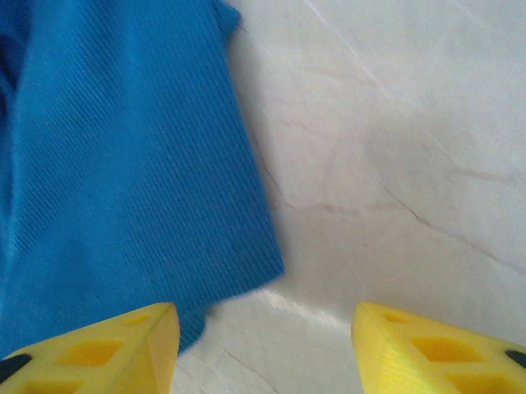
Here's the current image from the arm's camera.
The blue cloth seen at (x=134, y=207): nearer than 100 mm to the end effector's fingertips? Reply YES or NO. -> YES.
